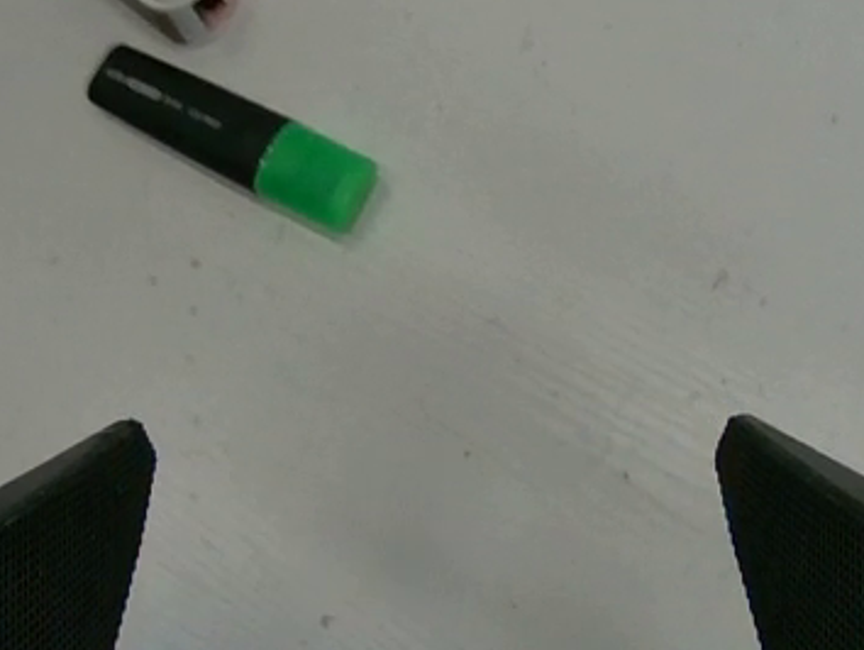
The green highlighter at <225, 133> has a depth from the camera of 31.2 cm.
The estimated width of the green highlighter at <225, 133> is 2.6 cm.
